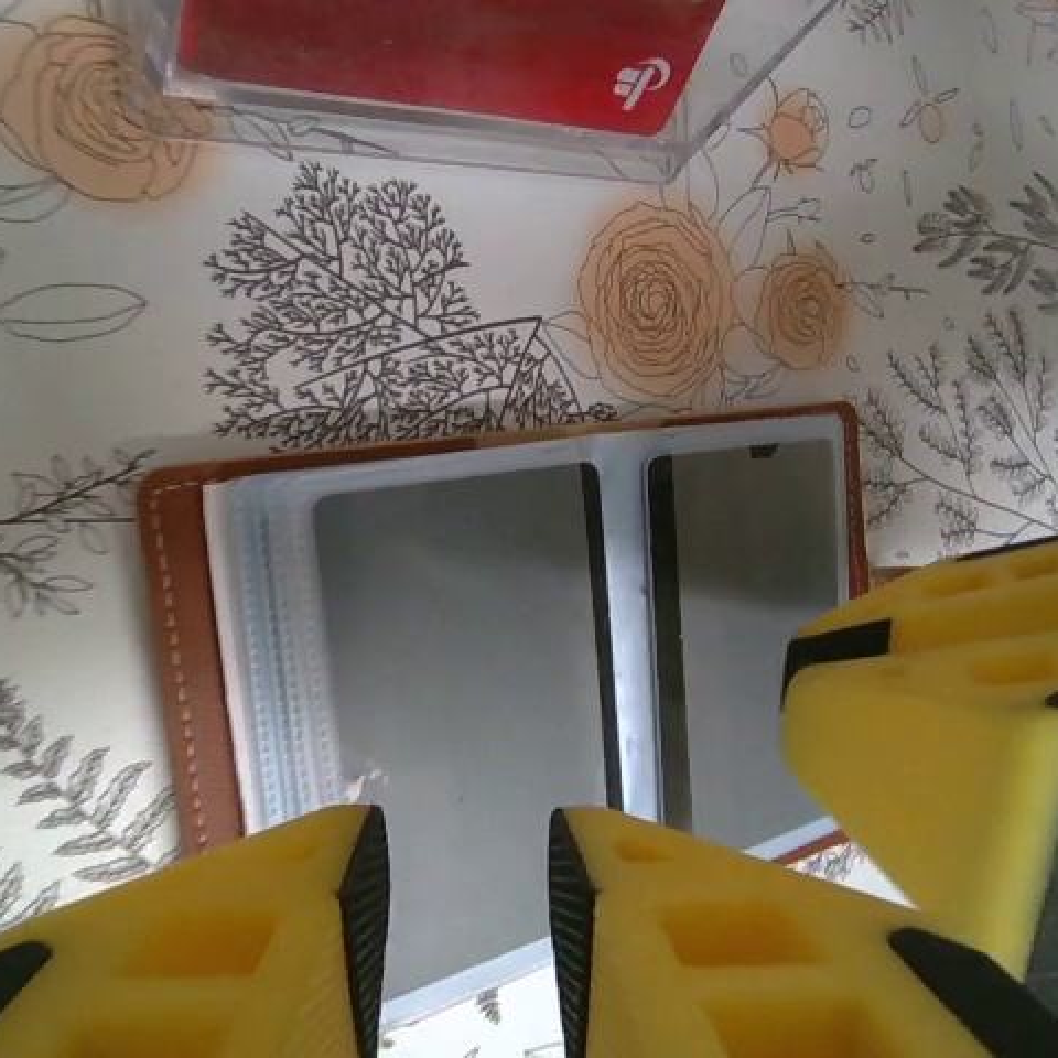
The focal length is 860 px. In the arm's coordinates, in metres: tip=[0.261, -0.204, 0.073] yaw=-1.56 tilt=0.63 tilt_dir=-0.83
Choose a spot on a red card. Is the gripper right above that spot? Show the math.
Red card: at (446, 56)
Where the gripper would land: (320, 733)
Error right in the image ≈ 0.020 m
Error up in the image ≈ 0.106 m
Image right, in the arm's axes = (cos(yaw), sin(yaw)) = (cos(-1.56), sin(-1.56)) = (0.011, -1.000)
Image up, in the arm's axes = (-sin(yaw), cos(yaw)) = (1.000, 0.011)
Move = error right * image right + error up * image up = 0.020 * (0.011, -1.000) + 0.106 * (1.000, 0.011) = (0.106, -0.019) m
Goal = tip + move = (0.261, -0.204) + (0.106, -0.019) = (0.367, -0.223) m
Length of the move = sqrt(0.106^2 + (-0.019)^2) = 0.108 m
Lined up (within 0.02 m)? 0.108 >= 0.02, so no
